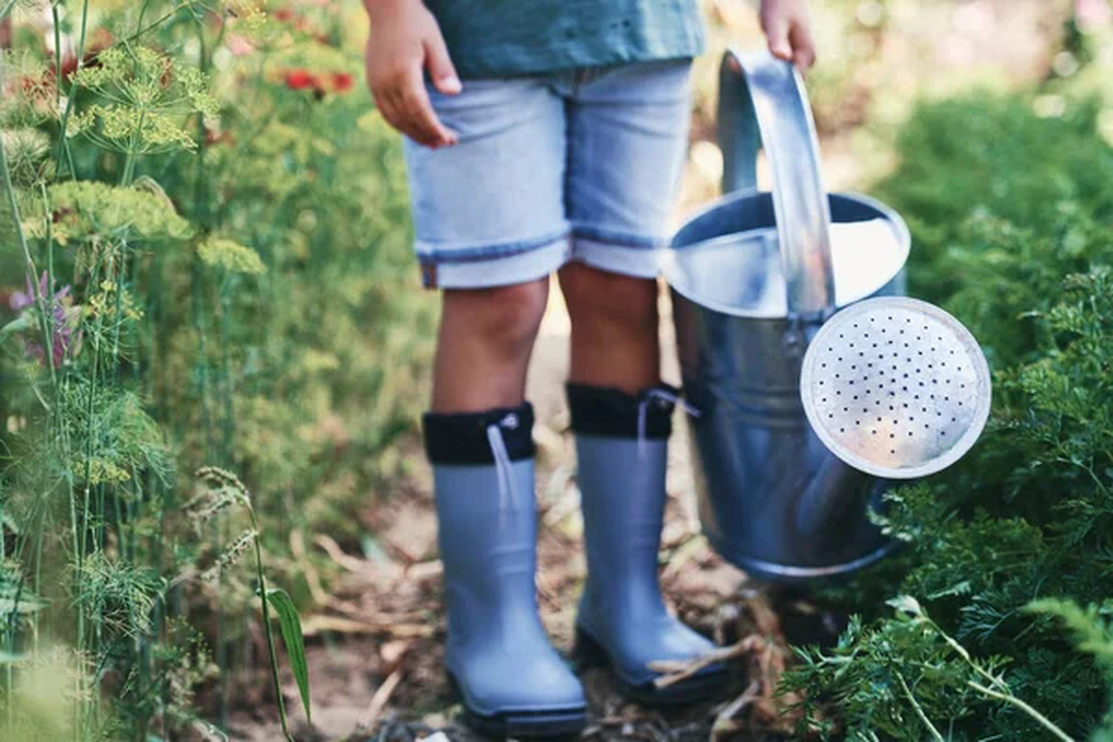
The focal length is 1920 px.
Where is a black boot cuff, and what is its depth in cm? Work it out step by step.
Pixel: (620, 410)
Edges: (568, 407), (672, 412)
Size in pixels = √((672 - 568)² + (412 - 407)²) = 104 px
Actual size ≈ 7.9 cm
Distance = focal length · actual size / size in pixels = 1920 · 7.9 / 104 = 145.8 cm
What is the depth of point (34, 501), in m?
1.111
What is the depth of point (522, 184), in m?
1.337
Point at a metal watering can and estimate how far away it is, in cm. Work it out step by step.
Pixel: (770, 331)
Edges: (770, 56), (789, 579)
Size in pixels = √((789 - 770)² + (579 - 56)²) = 523 px
Actual size ≈ 37.0 cm
Distance = focal length · actual size / size in pixels = 1920 · 37.0 / 523 = 135.8 cm
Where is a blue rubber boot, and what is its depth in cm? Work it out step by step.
Pixel: (631, 544)
Edges: (609, 392), (653, 703)
Size in pixels = √((653 - 609)² + (703 - 392)²) = 314 px
Actual size ≈ 24.0 cm
Distance = focal length · actual size / size in pixels = 1920 · 24.0 / 314 = 146.8 cm
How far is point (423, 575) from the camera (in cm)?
167.8
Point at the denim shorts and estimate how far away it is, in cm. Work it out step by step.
Pixel: (550, 175)
Edges: (416, 230), (687, 119)
Size in pixels = √((687 - 416)² + (230 - 119)²) = 293 px
Actual size ≈ 20.8 cm
Distance = focal length · actual size / size in pixels = 1920 · 20.8 / 293 = 136.3 cm
